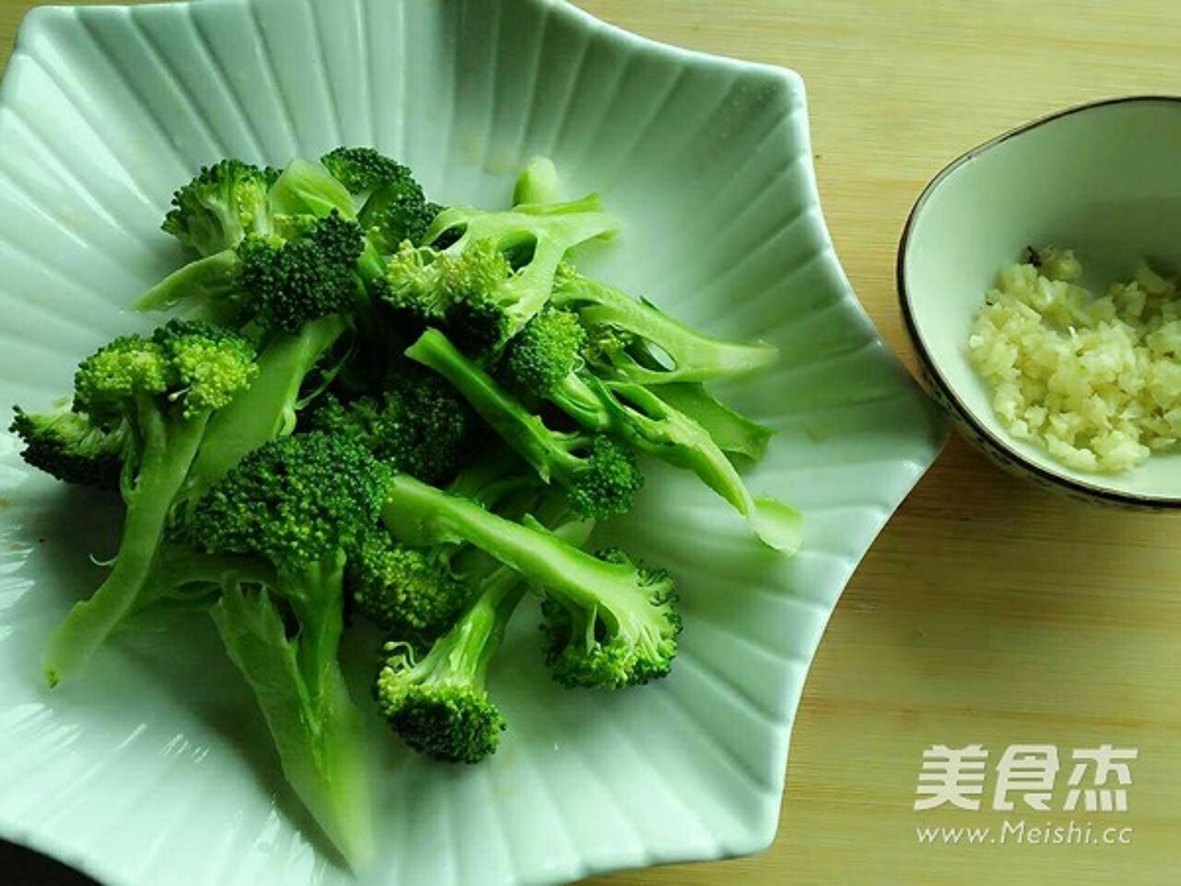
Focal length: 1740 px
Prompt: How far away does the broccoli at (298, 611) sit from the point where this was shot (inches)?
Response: around 16.8 inches

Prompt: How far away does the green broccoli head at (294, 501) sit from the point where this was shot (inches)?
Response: around 16.1 inches

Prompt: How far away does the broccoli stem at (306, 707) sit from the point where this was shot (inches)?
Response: around 16.7 inches

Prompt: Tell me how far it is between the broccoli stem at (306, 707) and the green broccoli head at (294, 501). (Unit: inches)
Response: around 2.1 inches

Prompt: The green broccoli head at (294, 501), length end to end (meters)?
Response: around 0.049 meters

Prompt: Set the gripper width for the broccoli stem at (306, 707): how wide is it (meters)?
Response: around 0.021 meters

